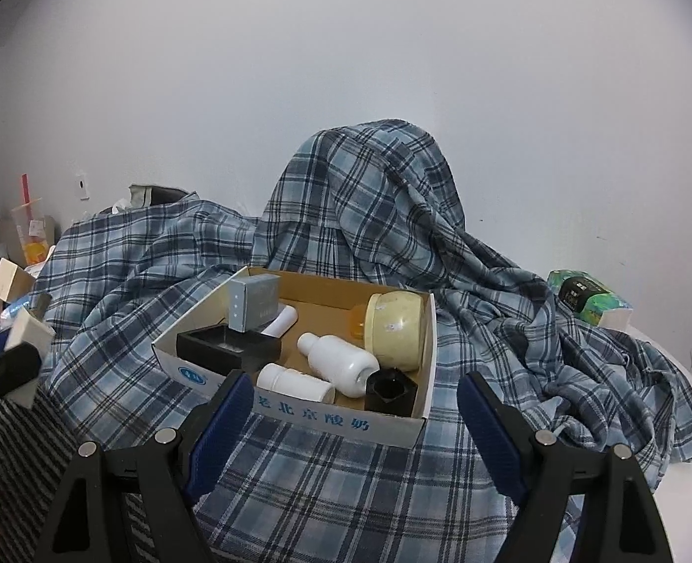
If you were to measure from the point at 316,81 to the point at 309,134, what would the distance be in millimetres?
99

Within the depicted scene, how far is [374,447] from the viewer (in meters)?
0.205

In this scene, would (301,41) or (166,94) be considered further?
(166,94)

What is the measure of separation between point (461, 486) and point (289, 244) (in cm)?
34.5

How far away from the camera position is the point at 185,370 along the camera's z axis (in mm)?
226

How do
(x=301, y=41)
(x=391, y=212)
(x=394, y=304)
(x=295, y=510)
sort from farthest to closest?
(x=301, y=41), (x=391, y=212), (x=394, y=304), (x=295, y=510)

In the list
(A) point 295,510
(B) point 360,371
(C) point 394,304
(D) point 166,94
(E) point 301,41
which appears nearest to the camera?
(A) point 295,510

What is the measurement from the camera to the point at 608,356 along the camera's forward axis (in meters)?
0.270

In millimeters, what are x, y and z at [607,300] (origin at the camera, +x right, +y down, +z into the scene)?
(373, 23, 315)

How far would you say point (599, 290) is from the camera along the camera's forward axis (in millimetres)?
338

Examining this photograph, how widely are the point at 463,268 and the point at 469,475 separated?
25.2 cm

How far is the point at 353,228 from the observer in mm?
367

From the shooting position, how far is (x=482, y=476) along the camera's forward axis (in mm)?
173

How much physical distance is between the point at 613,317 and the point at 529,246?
8.14 inches

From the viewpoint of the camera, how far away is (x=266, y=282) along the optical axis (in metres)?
0.290

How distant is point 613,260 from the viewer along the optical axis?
421 millimetres

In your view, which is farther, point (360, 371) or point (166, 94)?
point (166, 94)

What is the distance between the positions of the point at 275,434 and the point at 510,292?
1.016 feet

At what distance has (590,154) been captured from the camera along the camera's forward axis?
364mm

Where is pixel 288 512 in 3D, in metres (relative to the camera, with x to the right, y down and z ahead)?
(-0.038, 0.147, 0.152)

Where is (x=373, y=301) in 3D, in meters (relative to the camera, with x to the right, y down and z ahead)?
(0.024, 0.017, 0.265)

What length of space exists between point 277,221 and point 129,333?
0.758 feet

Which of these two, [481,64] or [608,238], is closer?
[481,64]
